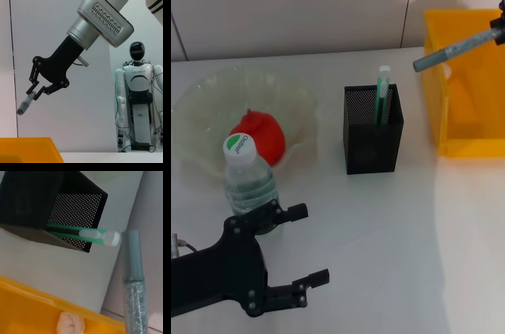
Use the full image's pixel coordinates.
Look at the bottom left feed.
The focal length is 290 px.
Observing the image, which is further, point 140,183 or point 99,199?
point 140,183

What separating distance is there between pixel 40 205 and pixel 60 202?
9.2 centimetres

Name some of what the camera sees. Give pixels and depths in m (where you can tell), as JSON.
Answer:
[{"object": "paper ball", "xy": [70, 326], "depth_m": 0.431}, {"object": "pen", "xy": [136, 295]}, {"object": "holder", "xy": [41, 205], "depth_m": 0.276}]

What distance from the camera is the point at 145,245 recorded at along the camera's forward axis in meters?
0.532

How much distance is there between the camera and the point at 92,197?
33.5cm

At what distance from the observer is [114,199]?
50.8 cm

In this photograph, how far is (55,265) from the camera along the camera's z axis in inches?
16.85

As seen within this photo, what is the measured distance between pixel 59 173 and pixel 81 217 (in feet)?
0.244

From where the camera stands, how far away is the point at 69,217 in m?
0.347

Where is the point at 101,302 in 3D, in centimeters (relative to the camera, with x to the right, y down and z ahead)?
(3.6, 9.1, 52.5)

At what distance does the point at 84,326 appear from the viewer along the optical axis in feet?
1.448

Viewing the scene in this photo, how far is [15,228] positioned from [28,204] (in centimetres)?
3.8

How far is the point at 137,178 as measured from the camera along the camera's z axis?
0.551m

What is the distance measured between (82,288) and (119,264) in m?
0.105

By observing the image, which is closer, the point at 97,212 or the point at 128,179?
the point at 97,212

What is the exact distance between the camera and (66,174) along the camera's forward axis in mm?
281

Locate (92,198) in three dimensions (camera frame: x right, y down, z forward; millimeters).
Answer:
(13, -63, 333)

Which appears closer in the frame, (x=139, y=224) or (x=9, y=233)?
(x=9, y=233)
